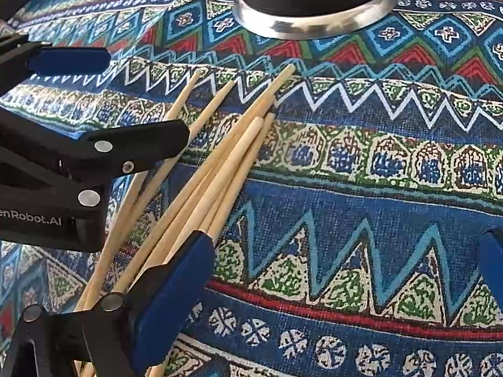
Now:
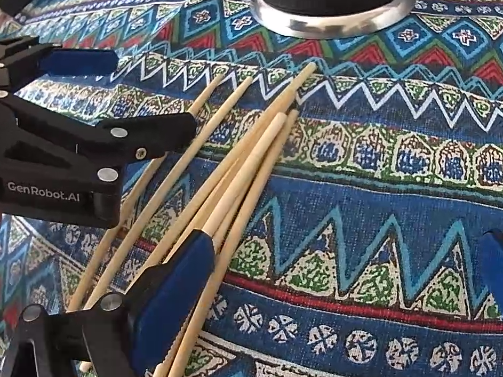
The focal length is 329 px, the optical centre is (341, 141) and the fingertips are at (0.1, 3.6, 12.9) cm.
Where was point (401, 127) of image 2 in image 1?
[378, 129]
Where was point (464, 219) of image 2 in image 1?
[440, 223]
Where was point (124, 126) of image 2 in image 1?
[109, 138]
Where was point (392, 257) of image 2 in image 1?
[364, 262]
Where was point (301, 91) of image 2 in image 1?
[278, 94]
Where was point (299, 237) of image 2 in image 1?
[272, 241]
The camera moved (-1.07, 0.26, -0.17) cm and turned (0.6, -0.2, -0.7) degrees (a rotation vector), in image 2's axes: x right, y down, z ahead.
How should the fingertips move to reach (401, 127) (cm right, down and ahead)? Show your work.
Same point in image 1: (378, 129)
Lens distortion: small
With the camera's turn undone = (378, 129) rotated by (-0.6, 0.2, 0.7) degrees = (379, 133)
Parallax in x = 379 − 401 = -22 px
Pixels from centre = 379 − 341 = 38 px
Depth = (focal length × move right − pixels from centre × move ahead) ÷ parallax = (329 × (-1.07) − 38 × (-0.17)) ÷ (-22) = (-352.03 − (-6.46)) ÷ (-22) = -345.57 ÷ (-22) = 15.7 cm
Right of the camera = (x − centre x) × depth ÷ focal length = (401 − 341) × 15.7 ÷ 329 = 2.9 cm
Down from the camera = (y − centre y) × depth ÷ focal length = (127 − 141) × 15.7 ÷ 329 = -0.7 cm
Offset = (right, down, depth) − fingertips = (2.9, -0.7, 15.7) − (0.1, 3.6, 12.9) = (2.8, -4.3, 2.8) cm
Would closing now pinch that exact spot? no
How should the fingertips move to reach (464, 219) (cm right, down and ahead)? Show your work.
Same point in image 1: (440, 223)
Lens distortion: too large to triangulate
Estimated depth ≈ 12.4 cm
Right of the camera ≈ 5.0 cm
Down from the camera ≈ 3.1 cm
Offset = (right, down, depth) − fingertips = (5.0, 3.1, 12.4) − (0.1, 3.6, 12.9) = (4.9, -0.5, -0.5) cm
Would closing now pinch that exact spot? maybe
